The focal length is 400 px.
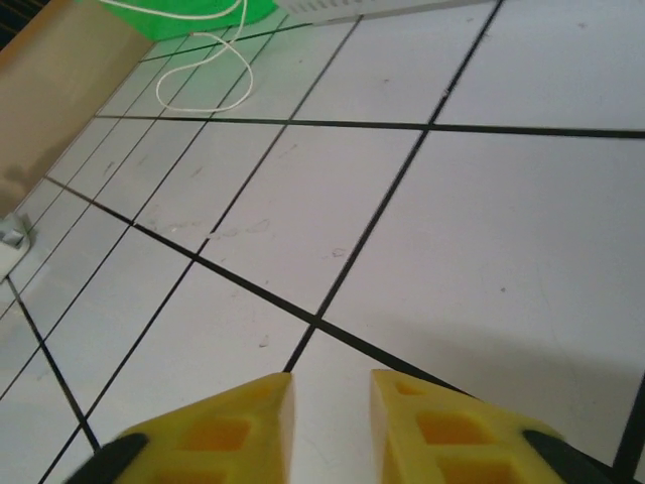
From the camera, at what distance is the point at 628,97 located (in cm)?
13.5

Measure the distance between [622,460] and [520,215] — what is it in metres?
0.074

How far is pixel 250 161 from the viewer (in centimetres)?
24.7

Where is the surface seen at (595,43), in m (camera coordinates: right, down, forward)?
(0.107, -0.079, 0.154)

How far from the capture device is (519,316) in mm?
118

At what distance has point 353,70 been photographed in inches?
9.39

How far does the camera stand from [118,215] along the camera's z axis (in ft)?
1.029

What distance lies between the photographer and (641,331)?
10.0cm

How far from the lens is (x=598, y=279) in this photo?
111mm

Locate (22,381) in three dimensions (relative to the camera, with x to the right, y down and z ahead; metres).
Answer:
(-0.195, 0.088, 0.257)

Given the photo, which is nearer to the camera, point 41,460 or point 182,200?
point 41,460

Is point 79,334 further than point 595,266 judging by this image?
Yes

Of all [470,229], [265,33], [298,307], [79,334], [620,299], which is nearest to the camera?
[620,299]

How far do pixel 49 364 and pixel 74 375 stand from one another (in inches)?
1.43

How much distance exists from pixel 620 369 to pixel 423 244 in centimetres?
7.0

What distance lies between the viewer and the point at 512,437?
62 millimetres

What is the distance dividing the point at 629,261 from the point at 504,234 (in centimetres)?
3.5
